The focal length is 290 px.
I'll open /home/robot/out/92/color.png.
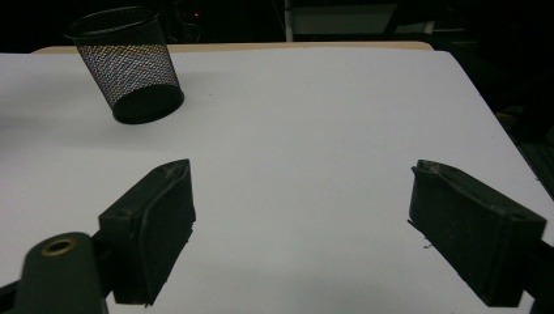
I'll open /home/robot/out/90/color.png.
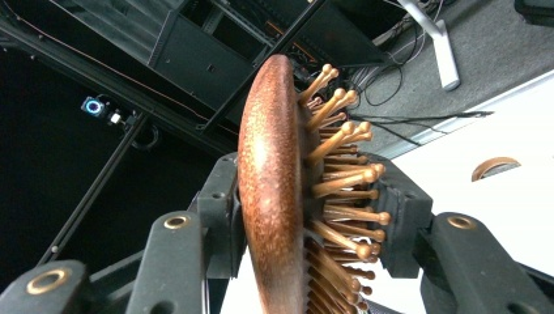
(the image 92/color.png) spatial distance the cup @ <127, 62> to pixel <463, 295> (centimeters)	31.6
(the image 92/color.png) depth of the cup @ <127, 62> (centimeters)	27.0
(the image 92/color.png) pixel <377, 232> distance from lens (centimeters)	18.4
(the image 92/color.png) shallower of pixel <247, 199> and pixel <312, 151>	pixel <247, 199>
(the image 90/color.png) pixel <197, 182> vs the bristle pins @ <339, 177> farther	pixel <197, 182>
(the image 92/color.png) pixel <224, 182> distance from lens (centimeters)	23.1
